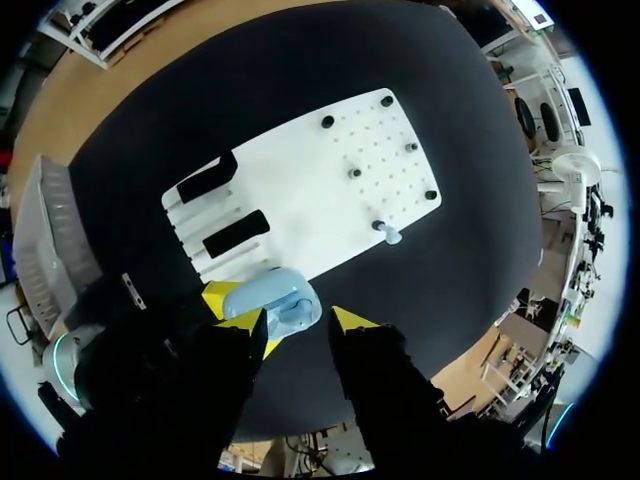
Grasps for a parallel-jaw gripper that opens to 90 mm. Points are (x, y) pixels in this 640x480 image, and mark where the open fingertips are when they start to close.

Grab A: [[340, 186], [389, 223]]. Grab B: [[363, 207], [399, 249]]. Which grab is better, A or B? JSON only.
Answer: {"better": "B", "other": "finger_hits_object"}

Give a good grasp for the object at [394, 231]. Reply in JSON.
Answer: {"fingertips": [[368, 241], [392, 219]]}

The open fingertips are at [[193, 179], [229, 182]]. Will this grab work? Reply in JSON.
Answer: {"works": false, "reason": "too_narrow"}

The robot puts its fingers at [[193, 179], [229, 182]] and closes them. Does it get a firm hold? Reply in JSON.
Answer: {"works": false, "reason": "too_narrow"}

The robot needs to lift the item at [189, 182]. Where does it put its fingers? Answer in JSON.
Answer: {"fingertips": [[204, 161], [220, 198]]}

